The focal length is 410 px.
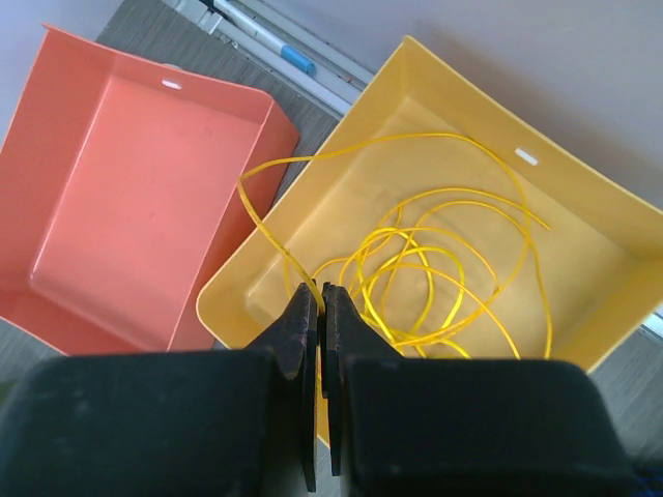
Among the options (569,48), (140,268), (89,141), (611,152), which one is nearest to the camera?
(569,48)

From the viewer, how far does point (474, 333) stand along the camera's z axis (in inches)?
10.03

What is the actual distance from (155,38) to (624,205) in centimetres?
35.3

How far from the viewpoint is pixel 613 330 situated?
0.200 metres

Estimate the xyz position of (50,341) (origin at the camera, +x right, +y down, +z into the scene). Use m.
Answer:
(-0.182, 0.060, 0.258)

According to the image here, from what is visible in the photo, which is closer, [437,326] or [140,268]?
[437,326]

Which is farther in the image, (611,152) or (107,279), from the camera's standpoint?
(107,279)

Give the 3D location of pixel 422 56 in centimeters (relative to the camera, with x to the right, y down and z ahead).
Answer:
(4.8, -10.4, 21.8)

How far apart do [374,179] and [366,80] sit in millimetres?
96

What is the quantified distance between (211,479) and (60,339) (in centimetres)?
29.9

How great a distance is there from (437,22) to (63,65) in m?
0.270

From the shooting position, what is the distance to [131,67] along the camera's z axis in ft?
0.932

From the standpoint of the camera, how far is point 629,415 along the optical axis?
23.4 cm

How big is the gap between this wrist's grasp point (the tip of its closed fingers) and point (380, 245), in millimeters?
127

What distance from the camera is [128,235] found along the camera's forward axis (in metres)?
0.318

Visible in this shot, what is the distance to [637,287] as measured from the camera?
21.5 cm

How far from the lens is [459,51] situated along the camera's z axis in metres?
0.219

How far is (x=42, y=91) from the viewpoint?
291 millimetres

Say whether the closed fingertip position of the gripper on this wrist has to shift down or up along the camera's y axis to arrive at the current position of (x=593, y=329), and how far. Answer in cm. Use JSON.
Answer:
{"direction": "down", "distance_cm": 2.7}

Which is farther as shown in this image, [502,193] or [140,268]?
[140,268]

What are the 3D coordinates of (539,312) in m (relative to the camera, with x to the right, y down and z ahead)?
(0.127, 0.039, 0.248)

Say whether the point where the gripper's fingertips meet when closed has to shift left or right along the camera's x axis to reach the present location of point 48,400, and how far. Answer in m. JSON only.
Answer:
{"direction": "left", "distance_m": 0.020}

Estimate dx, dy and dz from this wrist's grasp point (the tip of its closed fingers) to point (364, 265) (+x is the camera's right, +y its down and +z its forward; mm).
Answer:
(24, -6, 124)

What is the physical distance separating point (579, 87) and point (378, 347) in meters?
0.167

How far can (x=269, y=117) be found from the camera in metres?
0.240

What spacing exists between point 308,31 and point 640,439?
1.200 feet

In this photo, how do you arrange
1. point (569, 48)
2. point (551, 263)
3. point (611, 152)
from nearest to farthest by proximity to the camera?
point (569, 48) → point (611, 152) → point (551, 263)
